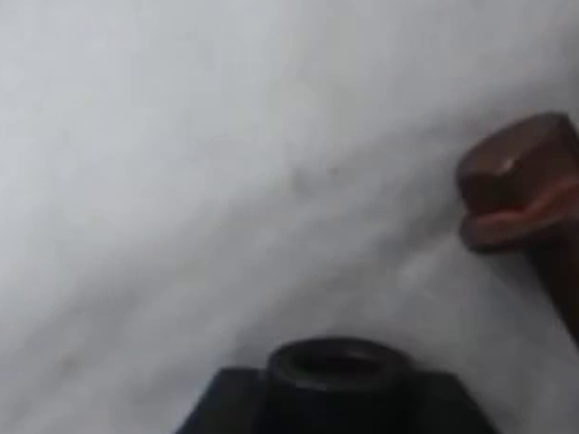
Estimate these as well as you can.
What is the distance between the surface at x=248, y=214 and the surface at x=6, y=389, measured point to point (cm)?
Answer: 3.8
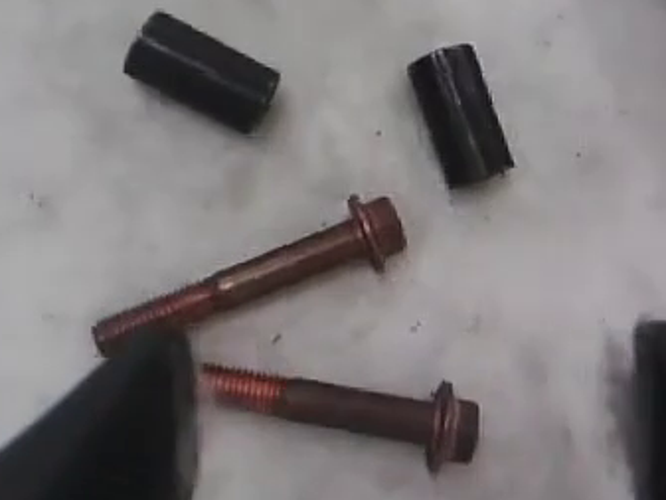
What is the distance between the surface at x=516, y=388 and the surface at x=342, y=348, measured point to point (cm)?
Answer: 4.5
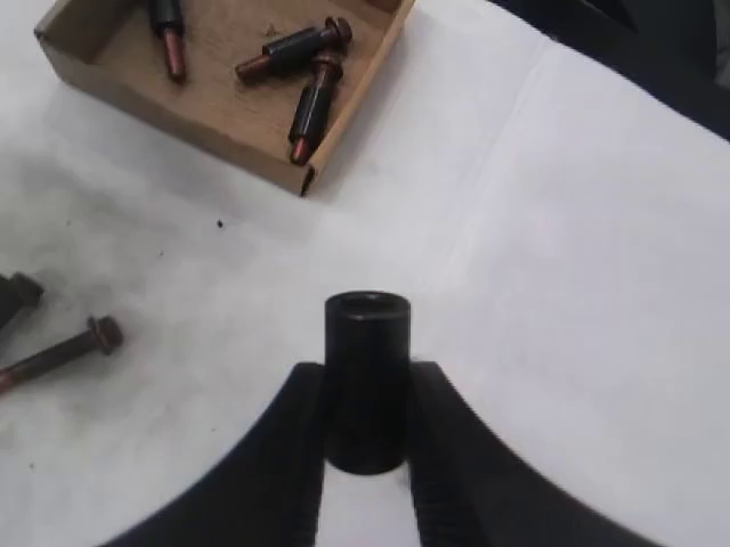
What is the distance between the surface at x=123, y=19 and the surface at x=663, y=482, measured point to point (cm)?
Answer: 40.4
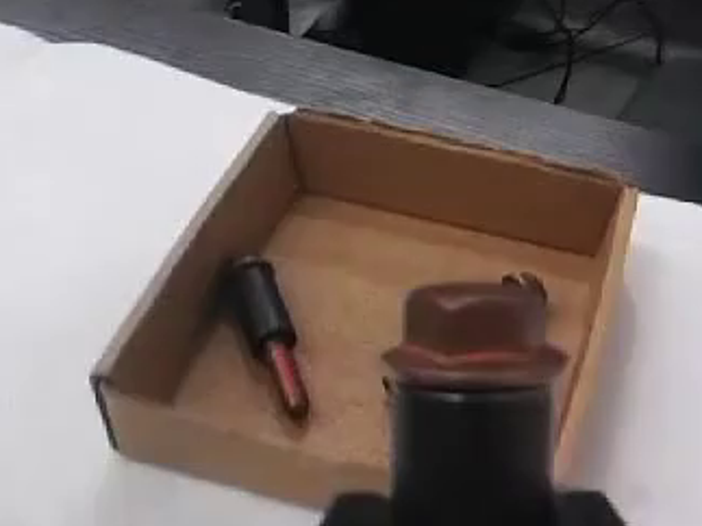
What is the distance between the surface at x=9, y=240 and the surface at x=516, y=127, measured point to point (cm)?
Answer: 23.1
